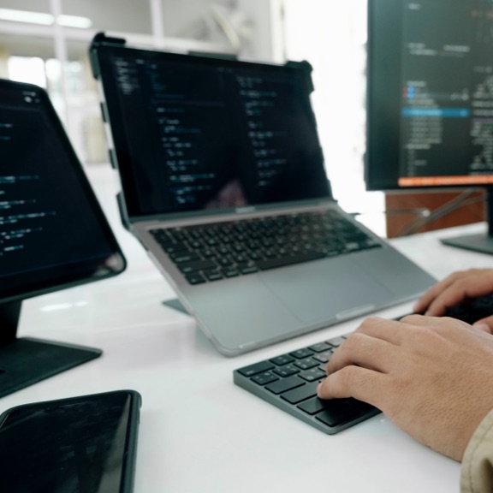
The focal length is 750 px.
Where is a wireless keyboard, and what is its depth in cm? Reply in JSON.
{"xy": [301, 388], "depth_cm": 61.4}
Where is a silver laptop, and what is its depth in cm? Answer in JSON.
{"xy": [239, 196], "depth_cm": 89.1}
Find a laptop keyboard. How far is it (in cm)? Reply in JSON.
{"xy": [259, 244], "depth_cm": 83.4}
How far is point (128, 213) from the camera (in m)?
0.798
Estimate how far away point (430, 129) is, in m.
1.039
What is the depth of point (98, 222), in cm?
75.2
